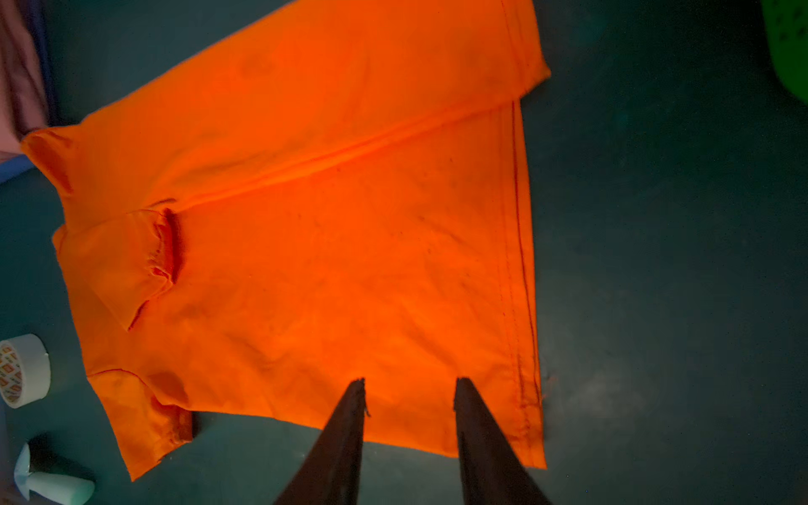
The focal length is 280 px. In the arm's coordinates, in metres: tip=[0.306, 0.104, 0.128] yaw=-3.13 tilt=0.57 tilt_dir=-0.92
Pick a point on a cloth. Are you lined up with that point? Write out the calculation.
Cloth: pixel (293, 240)
Spot straight below the gripper: (459, 310)
Error right in the picture ≈ -0.142 m
Error up in the picture ≈ 0.045 m
Picture right, in the arm's axes = (cos(yaw), sin(yaw)) = (cos(-3.13), sin(-3.13)) = (-1.000, -0.012)
Picture up, in the arm's axes = (-sin(yaw), cos(yaw)) = (0.012, -1.000)
Move = error right × picture right + error up × picture up = -0.142 × (-1.000, -0.012) + 0.045 × (0.012, -1.000) = (0.143, -0.043) m
Target = tip + move = (0.306, 0.104) + (0.143, -0.043) = (0.449, 0.061) m
Length of the move = √(0.143² + (-0.043)²) = 0.149 m
Lined up (within 0.02 m)? 0.149 ≥ 0.02, so no
